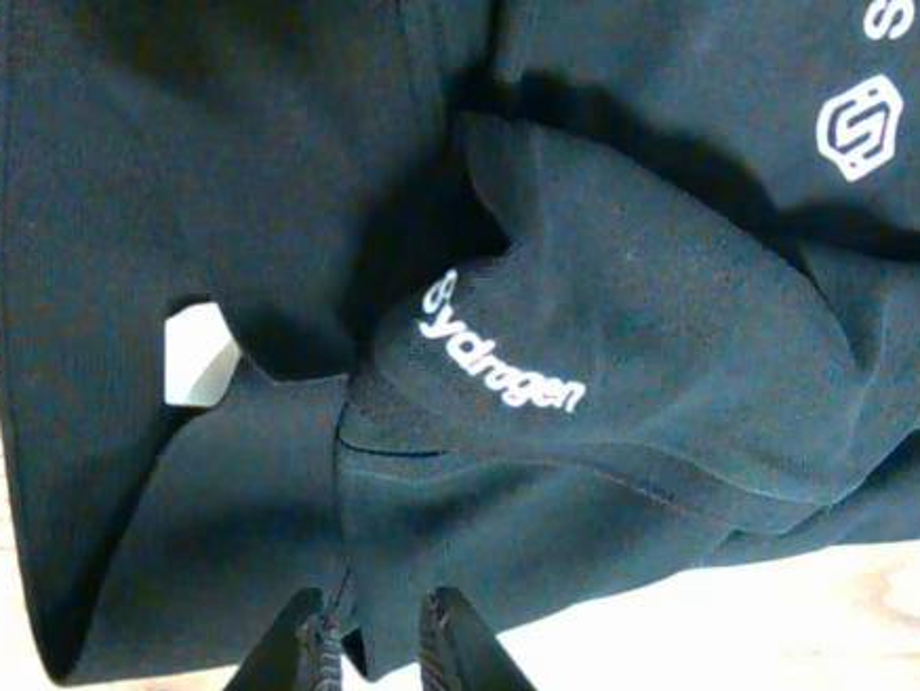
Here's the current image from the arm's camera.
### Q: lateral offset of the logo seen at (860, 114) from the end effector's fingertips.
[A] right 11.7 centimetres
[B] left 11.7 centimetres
[A]

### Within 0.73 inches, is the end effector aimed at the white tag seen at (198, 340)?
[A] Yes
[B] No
[B]

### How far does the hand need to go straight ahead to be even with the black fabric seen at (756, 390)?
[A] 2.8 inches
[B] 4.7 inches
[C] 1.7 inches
[A]

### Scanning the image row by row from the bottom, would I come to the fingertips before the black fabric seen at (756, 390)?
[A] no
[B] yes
[B]

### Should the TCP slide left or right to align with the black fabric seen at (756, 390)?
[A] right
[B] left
[A]

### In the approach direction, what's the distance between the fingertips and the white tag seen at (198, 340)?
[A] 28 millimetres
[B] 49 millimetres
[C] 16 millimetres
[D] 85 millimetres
[D]

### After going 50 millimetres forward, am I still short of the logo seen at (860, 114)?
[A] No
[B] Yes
[B]

